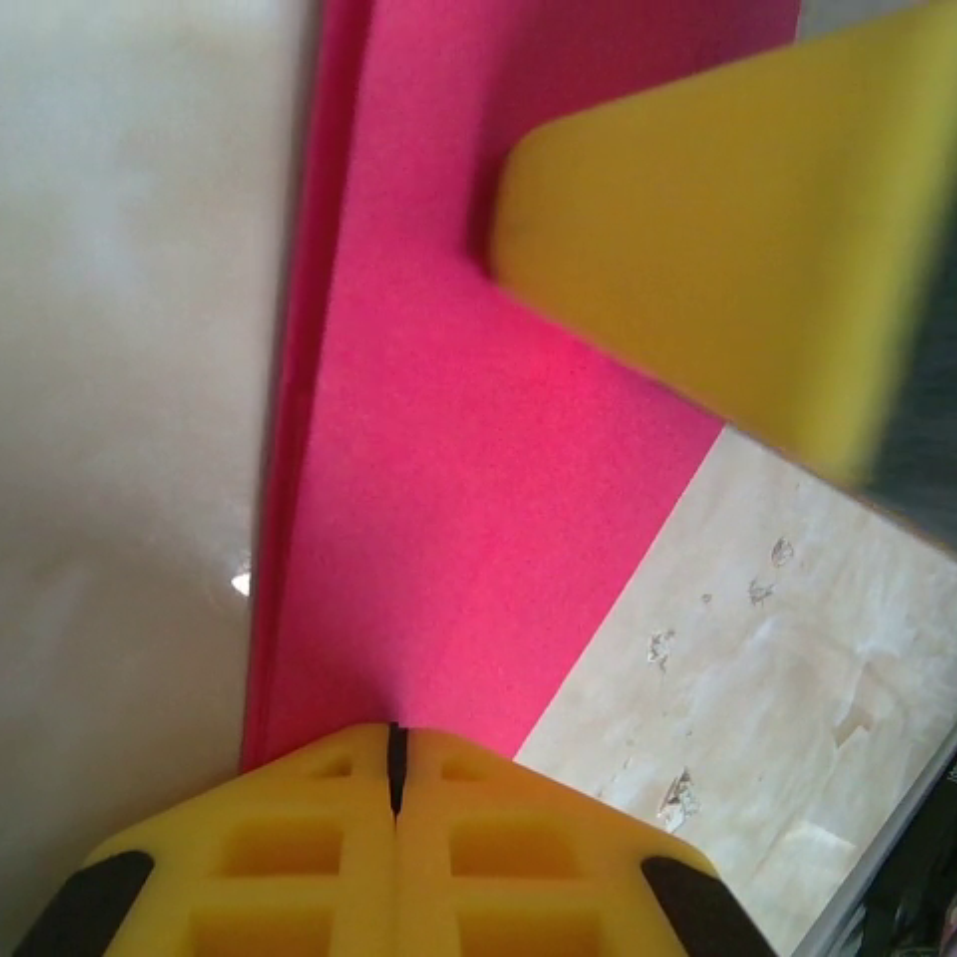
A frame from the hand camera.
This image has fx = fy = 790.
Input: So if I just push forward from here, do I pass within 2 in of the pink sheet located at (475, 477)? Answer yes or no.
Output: yes
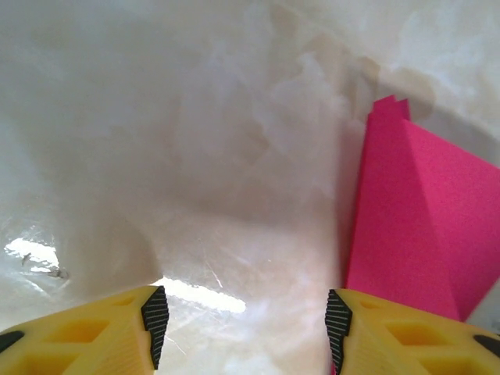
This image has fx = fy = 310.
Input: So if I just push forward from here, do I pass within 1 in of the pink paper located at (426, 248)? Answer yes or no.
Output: no
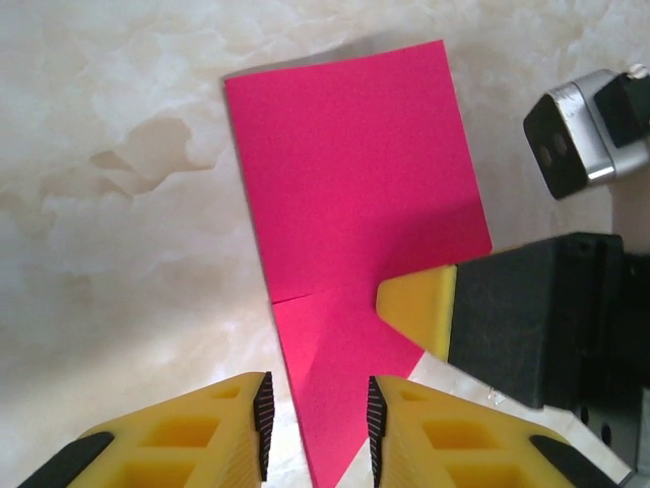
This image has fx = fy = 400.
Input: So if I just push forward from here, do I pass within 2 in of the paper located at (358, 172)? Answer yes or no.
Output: yes
